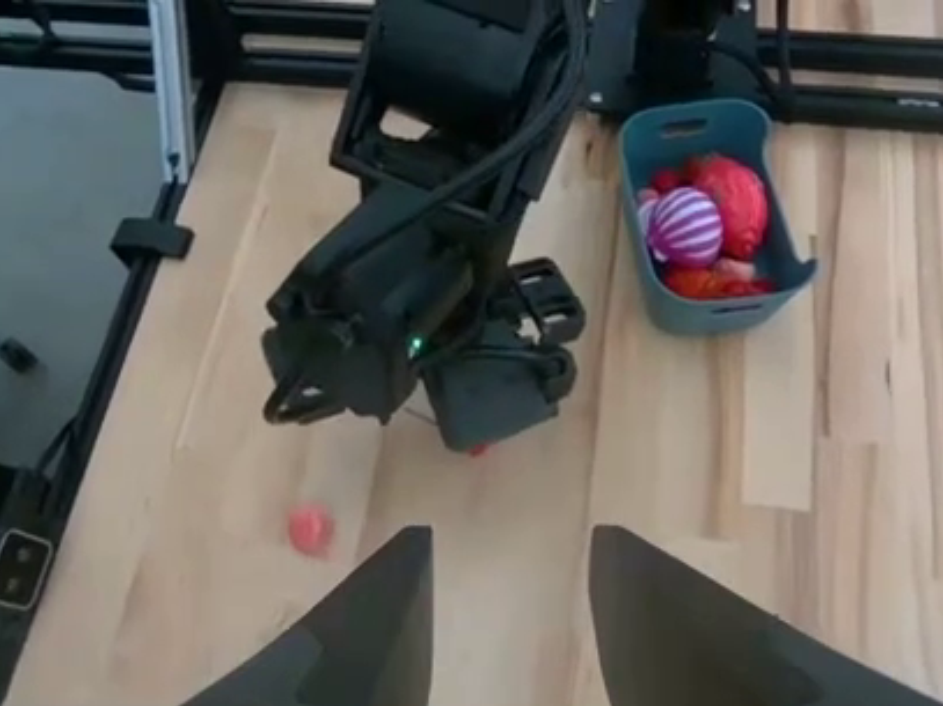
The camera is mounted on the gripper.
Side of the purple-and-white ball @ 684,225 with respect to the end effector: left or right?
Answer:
Right.
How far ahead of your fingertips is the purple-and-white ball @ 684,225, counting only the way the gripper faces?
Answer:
Approximately 15.7 inches.
